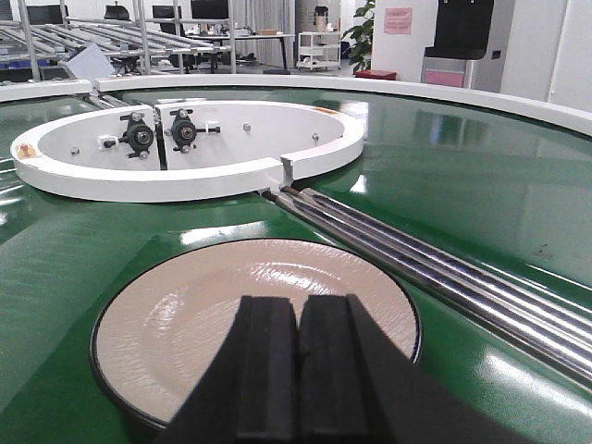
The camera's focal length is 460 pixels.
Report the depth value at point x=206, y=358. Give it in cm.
In camera coordinates, point x=206, y=358 has a depth of 32.3 cm.
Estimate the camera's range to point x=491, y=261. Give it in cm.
The distance from the camera to point x=491, y=261 is 48.2 cm.
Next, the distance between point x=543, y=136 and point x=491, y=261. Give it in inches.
distance from point x=543, y=136 to point x=491, y=261 is roughly 23.8 in
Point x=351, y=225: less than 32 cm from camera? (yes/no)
No.
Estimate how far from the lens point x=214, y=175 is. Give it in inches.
Along the camera's viewing axis, point x=214, y=175 is 24.3 in out.
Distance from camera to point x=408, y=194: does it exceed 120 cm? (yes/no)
No.
